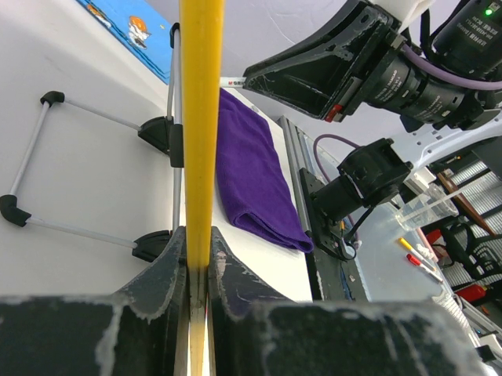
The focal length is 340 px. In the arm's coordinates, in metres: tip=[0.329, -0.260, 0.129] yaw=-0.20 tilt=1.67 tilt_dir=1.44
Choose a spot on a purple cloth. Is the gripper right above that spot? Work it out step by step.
Purple cloth: at (260, 211)
Where the gripper would land: (88, 332)
Gap right in the picture ≈ 0.174 m
Gap up in the picture ≈ 0.191 m
Picture right, in the arm's axes = (cos(yaw), sin(yaw)) = (cos(-0.20), sin(-0.20)) = (0.980, -0.199)
Picture up, in the arm's axes = (-sin(yaw), cos(yaw)) = (0.199, 0.980)
Move = gap right × picture right + gap up × picture up = 0.174 × (0.980, -0.199) + 0.191 × (0.199, 0.980) = (0.209, 0.153) m
New position = tip + move = (0.329, -0.260) + (0.209, 0.153) = (0.538, -0.107) m
Length of the move = √(0.209² + 0.153²) = 0.259 m
Lined up (within 0.02 m)? 0.259 ≥ 0.02, so no
